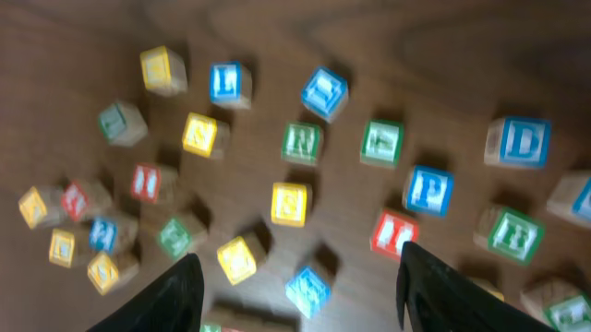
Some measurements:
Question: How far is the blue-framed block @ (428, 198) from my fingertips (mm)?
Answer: Right now, the blue-framed block @ (428, 198) is 173 mm from the gripper tips.

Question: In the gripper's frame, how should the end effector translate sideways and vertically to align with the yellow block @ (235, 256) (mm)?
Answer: To line the gripper up with the yellow block @ (235, 256) in its own frame, it should move 53 mm left and 115 mm down.

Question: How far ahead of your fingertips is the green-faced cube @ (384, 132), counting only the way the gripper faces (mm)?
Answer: The along-axis distance from the fingertips to the green-faced cube @ (384, 132) works out to 160 mm.

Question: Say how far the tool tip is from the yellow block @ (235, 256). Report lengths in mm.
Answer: Straight-line range from the fingertips to the yellow block @ (235, 256): 187 mm.

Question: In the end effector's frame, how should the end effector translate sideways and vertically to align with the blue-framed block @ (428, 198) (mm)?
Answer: The sideways and vertical offset from the gripper's axis to the blue-framed block @ (428, 198) is 104 mm right and 49 mm down.

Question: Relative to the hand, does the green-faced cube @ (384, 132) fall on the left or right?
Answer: For alignment with the green-faced cube @ (384, 132), the direction of travel is right.

